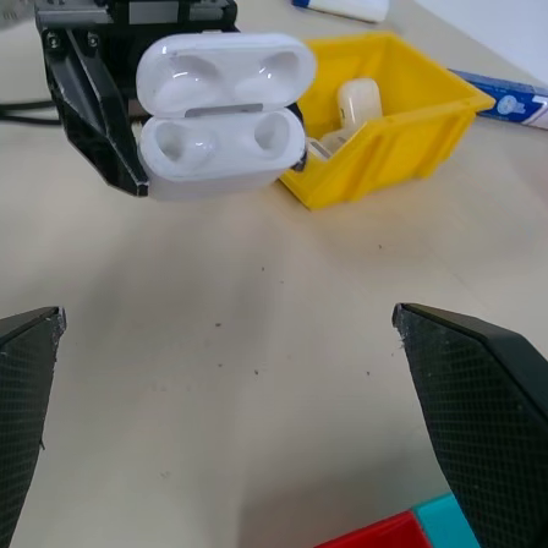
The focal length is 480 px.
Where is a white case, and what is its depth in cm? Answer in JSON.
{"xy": [222, 133], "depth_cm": 14.8}
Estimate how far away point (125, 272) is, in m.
0.280
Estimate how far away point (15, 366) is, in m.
0.077
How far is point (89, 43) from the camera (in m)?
0.170
